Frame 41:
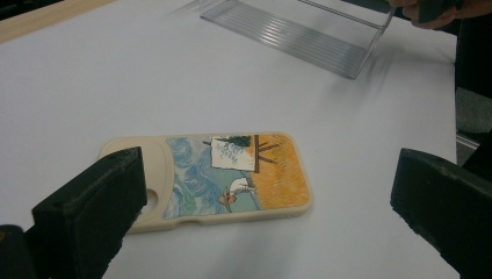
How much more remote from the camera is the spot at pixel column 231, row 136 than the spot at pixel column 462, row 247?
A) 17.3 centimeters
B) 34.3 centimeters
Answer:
A
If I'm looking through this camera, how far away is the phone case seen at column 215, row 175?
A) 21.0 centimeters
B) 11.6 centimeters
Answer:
A
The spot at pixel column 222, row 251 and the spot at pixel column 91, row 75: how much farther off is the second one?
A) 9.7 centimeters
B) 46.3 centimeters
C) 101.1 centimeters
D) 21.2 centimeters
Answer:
A
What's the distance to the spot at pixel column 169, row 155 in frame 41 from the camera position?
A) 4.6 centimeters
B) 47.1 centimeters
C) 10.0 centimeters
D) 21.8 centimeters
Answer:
D
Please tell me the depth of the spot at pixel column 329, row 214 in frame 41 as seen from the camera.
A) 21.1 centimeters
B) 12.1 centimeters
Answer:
A
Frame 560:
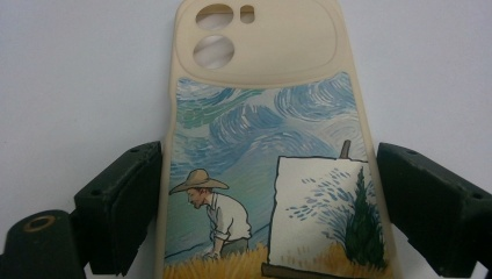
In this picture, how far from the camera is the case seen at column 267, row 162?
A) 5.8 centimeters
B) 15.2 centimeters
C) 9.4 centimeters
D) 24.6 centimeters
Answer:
C
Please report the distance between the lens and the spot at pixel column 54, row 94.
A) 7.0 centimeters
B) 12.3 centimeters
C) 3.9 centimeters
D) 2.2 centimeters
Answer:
B
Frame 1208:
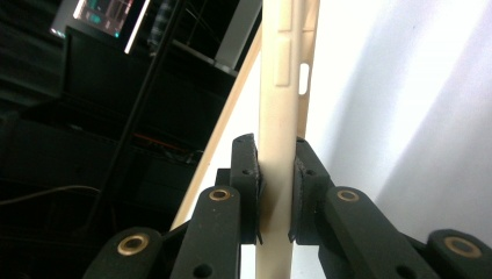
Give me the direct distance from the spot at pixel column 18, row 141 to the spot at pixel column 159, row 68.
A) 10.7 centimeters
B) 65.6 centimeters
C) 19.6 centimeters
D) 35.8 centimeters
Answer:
B
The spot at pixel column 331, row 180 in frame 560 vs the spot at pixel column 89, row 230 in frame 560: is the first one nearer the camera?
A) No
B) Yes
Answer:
A
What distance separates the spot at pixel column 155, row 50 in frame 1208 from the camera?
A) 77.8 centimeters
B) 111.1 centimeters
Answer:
B
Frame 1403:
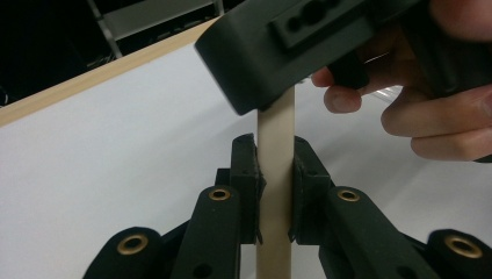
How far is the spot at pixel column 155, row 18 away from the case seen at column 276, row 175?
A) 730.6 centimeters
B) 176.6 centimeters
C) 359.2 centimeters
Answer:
B
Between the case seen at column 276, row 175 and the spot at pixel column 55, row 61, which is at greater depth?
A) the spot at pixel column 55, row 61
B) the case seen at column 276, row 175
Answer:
A
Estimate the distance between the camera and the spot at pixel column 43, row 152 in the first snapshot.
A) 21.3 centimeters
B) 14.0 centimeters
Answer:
A
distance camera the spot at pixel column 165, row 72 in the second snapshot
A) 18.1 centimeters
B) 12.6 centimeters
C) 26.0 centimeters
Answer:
B
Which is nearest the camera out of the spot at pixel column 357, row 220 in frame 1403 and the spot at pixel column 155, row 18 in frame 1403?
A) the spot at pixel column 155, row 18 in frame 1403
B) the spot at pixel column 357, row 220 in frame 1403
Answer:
B
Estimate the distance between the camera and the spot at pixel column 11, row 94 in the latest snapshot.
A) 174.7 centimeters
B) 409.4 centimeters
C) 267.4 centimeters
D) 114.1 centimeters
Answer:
D
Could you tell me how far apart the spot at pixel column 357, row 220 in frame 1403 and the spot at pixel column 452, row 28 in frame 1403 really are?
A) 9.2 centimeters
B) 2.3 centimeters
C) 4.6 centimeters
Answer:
A
